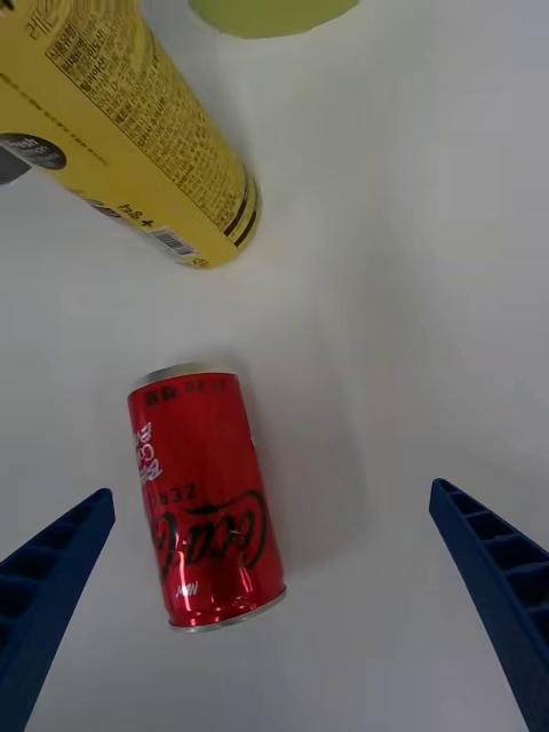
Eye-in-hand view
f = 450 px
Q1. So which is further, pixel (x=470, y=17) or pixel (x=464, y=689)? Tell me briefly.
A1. Of pixel (x=470, y=17) and pixel (x=464, y=689), the more remote from the camera is pixel (x=470, y=17).

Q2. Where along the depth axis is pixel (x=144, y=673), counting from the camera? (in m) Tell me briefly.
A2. Pixel (x=144, y=673) sits 0.230 meters from the camera.

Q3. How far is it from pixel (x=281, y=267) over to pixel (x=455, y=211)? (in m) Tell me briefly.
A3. Going straight from pixel (x=281, y=267) to pixel (x=455, y=211) covers 0.088 meters.

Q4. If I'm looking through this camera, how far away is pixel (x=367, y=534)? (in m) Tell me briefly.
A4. Pixel (x=367, y=534) lies at roughly 0.204 meters from the camera.

